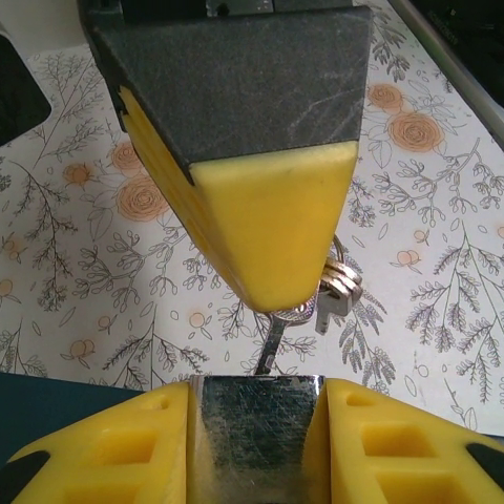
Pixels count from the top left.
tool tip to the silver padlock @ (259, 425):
0.5 inches
